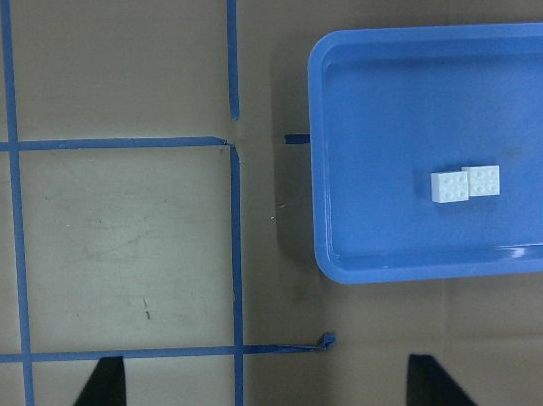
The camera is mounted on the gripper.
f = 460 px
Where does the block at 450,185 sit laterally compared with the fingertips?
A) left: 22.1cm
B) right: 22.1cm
B) right: 22.1cm
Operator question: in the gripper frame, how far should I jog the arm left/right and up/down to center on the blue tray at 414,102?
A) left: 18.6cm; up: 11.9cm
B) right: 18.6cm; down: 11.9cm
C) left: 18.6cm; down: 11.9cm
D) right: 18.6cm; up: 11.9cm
D) right: 18.6cm; up: 11.9cm
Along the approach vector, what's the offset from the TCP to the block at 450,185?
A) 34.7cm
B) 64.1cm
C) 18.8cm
A) 34.7cm
